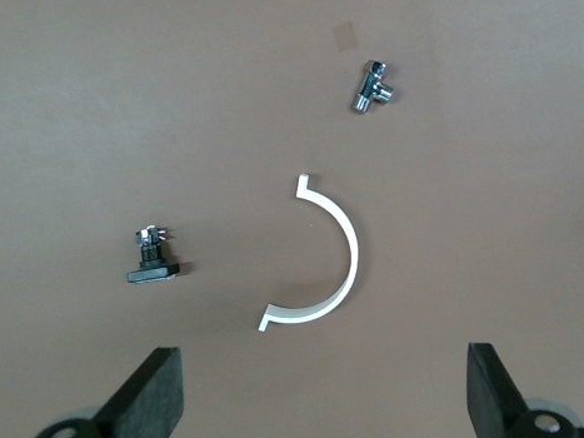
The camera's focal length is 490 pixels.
Operator: Looking down the gripper's axis, how far ahead of the tips is the white curved clip near [354, 249]?
Robot: Approximately 399 millimetres.
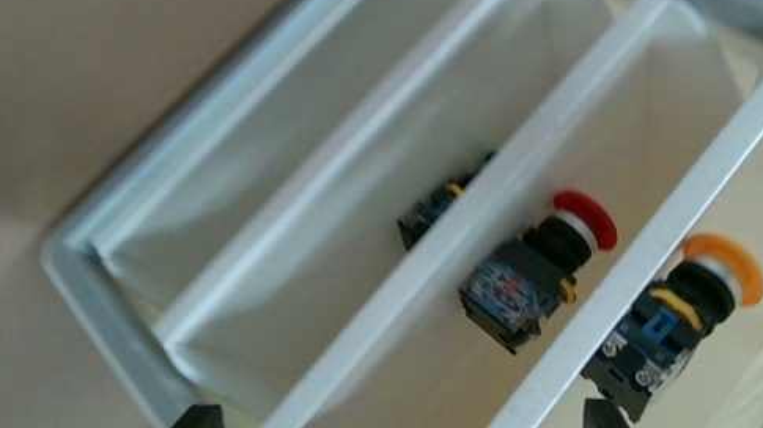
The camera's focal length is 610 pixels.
Operator: Looking down the gripper's axis, how far ahead of the tips is the button near [677, 313]?
Robot: Approximately 76 millimetres.
